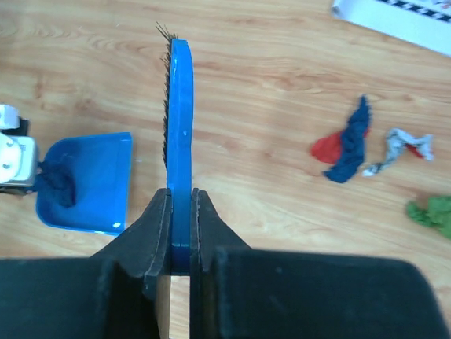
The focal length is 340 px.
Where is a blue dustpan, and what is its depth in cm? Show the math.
Location: (91, 158)
Endpoints: (78, 230), (86, 136)
Apparent size = √((86 - 78)² + (230 - 136)²) = 94 px
Real size ≈ 12.4 cm
Distance from the camera = focal length · real size / apparent size = 340 · 12.4 / 94 = 44.9 cm
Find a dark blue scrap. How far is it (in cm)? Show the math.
Location: (343, 170)
Endpoints: (337, 182), (370, 109)
Apparent size = √((370 - 337)² + (182 - 109)²) = 80 px
Real size ≈ 9.5 cm
Distance from the camera = focal length · real size / apparent size = 340 · 9.5 / 80 = 40.4 cm
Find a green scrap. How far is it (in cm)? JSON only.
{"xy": [445, 216], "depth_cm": 36.0}
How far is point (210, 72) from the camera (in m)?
0.477
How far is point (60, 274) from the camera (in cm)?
3.3
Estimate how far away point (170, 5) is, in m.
0.508
